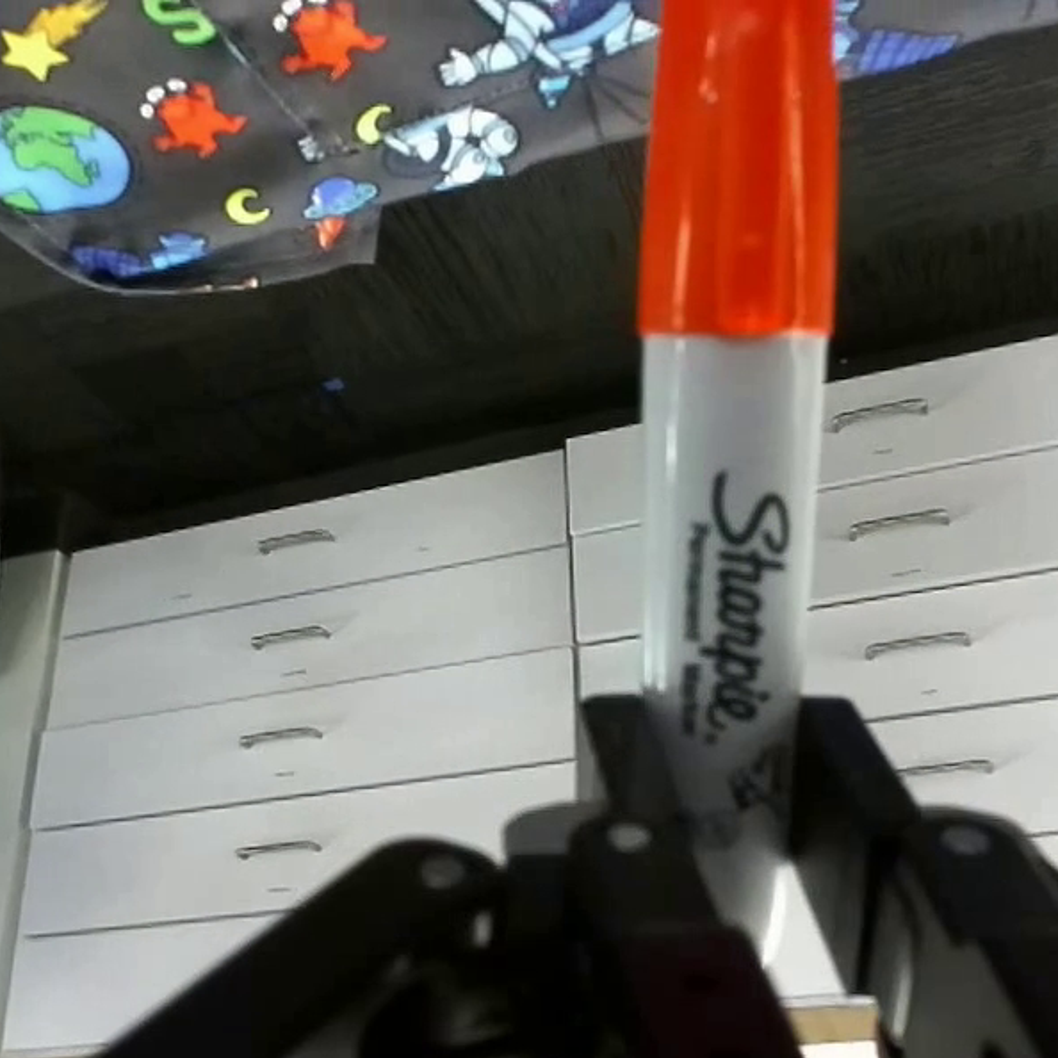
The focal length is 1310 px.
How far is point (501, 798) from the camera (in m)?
1.758
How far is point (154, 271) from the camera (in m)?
0.418
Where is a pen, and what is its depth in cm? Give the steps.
Position in the image: (736, 252)
Edge pixels: (646, 473), (817, 478)
Size in pixels = √((817 - 646)² + (478 - 473)²) = 171 px
Real size ≈ 2.0 cm
Depth = focal length · real size / size in pixels = 1310 · 2.0 / 171 = 15.3 cm
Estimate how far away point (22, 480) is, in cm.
218.7
